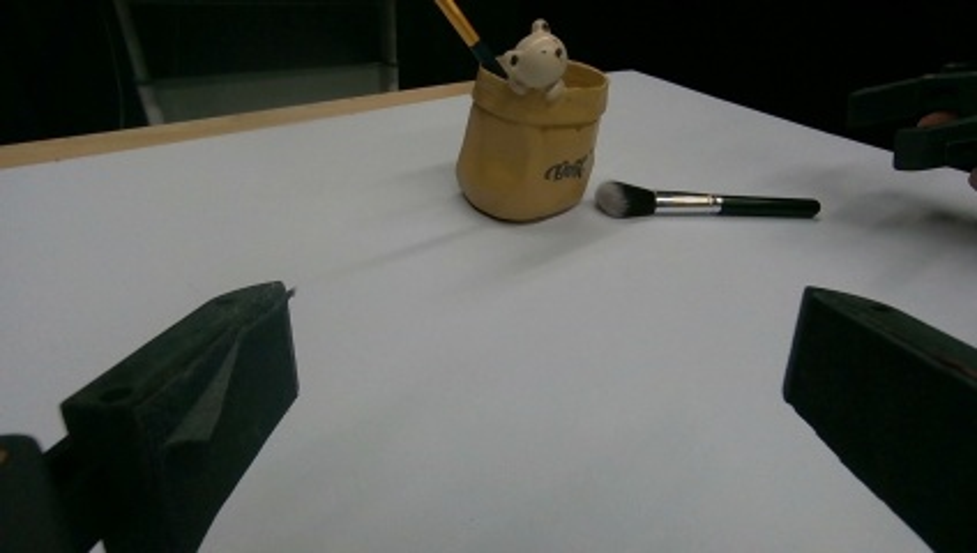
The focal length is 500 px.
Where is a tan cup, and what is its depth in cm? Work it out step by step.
Position in the image: (524, 167)
Edge pixels: (469, 126), (593, 153)
Apparent size = √((593 - 469)² + (153 - 126)²) = 127 px
True size ≈ 7.3 cm
Depth = focal length × true size / apparent size = 500 × 7.3 / 127 = 28.7 cm
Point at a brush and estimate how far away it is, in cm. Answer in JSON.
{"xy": [625, 201], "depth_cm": 30.7}
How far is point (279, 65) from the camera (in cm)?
150.2
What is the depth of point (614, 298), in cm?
24.6
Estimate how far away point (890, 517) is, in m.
0.164
